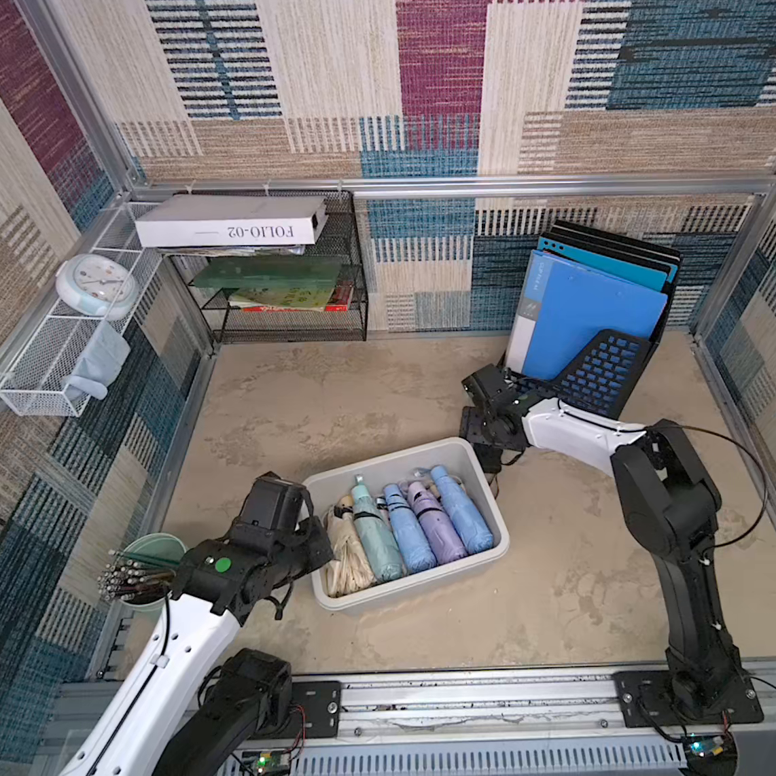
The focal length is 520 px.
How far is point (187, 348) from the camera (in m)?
1.199
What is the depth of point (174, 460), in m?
1.070
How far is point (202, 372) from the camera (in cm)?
122.9
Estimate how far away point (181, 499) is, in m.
0.971
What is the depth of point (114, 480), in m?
0.908
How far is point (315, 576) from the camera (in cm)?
73.3
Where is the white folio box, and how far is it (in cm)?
(225, 227), 80.1 cm
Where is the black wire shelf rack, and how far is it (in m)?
(316, 291), 1.043 m
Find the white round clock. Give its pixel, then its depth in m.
(104, 286), 0.769 m
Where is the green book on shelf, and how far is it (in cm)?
(246, 279), 95.0 cm
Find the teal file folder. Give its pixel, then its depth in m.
(544, 243), 0.960 m
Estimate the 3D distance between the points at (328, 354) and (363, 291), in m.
0.173
